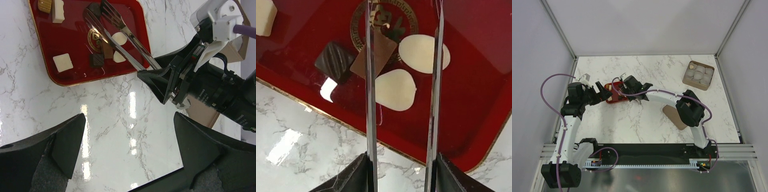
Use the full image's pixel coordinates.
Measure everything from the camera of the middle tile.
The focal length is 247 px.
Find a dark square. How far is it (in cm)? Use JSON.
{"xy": [334, 60], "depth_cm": 18.5}
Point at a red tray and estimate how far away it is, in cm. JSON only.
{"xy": [507, 50], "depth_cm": 20.7}
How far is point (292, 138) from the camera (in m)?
0.209
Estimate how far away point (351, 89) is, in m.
0.204
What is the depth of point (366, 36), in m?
0.187
